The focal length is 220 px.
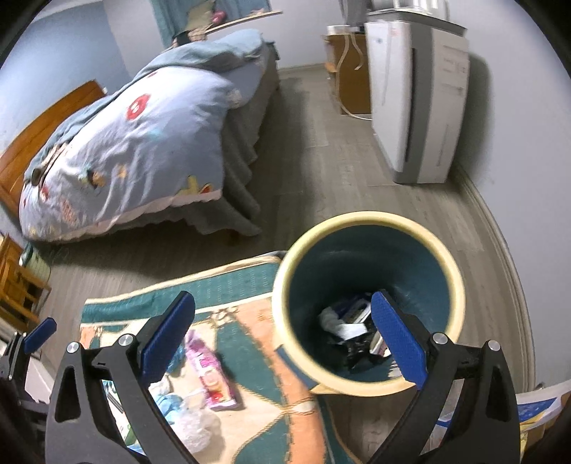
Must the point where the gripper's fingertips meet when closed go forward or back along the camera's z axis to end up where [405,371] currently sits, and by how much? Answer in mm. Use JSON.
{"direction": "back", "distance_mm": 65}

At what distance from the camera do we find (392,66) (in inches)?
17.67

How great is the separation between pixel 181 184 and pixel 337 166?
63.5 cm

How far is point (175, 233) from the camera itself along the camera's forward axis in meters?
0.786

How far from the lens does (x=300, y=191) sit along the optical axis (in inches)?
30.58

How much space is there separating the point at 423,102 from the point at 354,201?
1.320 ft

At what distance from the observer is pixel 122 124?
0.367 meters

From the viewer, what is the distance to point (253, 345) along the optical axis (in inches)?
10.47

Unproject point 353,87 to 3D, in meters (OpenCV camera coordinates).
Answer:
(0.386, -0.801, 0.961)

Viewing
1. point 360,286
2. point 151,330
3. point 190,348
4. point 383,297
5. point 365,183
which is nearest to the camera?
point 151,330

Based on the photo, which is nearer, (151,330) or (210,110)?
(151,330)

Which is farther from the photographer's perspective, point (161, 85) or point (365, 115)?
point (365, 115)

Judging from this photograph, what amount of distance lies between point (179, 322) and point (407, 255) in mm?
347

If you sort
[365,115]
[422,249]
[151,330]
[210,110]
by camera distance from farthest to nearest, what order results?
[365,115] > [210,110] > [422,249] > [151,330]

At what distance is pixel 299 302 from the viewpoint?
0.334 meters

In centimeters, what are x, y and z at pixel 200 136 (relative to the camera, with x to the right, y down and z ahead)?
(-14.5, -17.2, 34.1)

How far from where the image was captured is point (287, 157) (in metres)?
0.929

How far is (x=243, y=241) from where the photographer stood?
69.0 cm

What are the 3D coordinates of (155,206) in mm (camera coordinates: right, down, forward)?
(-296, -64, 446)

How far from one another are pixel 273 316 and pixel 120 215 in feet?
1.711

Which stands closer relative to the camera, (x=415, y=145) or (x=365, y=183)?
(x=415, y=145)

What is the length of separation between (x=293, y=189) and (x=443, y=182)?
0.594 metres

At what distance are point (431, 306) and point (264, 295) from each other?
26.4cm

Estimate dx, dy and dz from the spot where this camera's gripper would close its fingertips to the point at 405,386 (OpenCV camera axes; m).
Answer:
(0.133, 0.131, 0.040)

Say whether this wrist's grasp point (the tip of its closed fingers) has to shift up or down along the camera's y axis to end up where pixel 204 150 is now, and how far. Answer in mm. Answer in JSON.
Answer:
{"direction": "up", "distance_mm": 185}

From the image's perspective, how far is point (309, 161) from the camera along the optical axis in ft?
2.892

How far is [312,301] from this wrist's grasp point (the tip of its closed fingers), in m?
0.294
